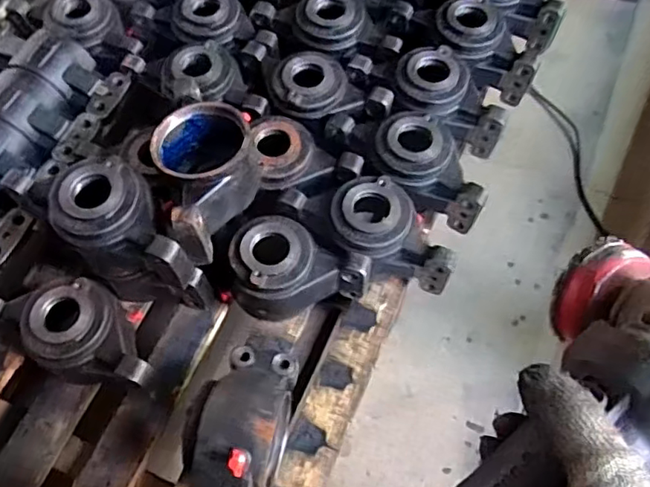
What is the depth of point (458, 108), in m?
0.76
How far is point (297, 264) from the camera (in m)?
0.67
